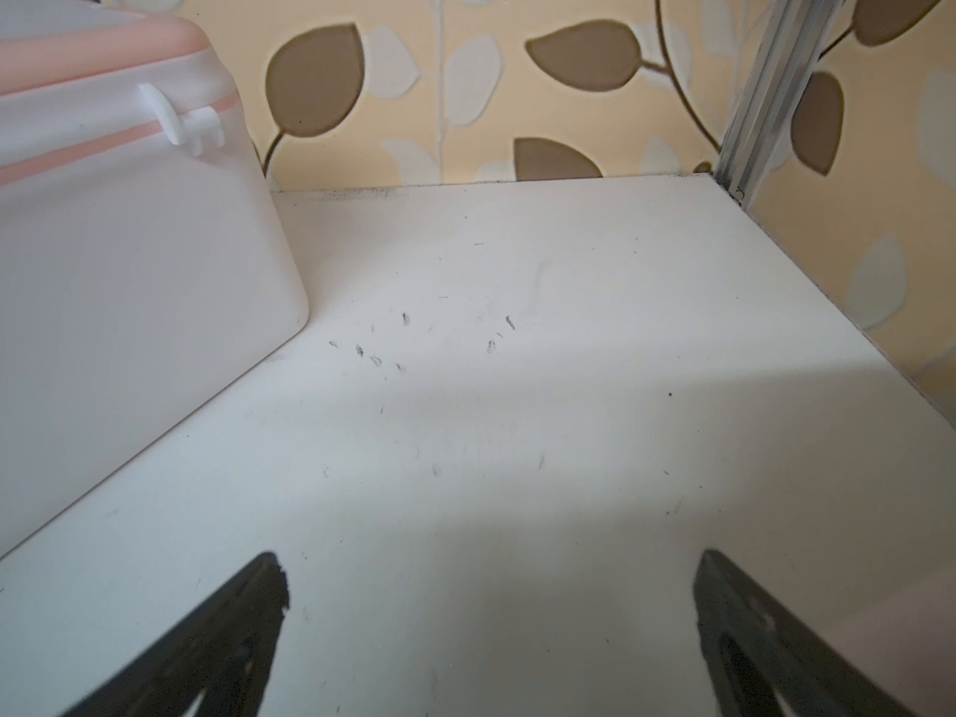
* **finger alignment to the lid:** left 0.162 m and up 0.109 m
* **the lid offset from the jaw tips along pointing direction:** 0.100 m
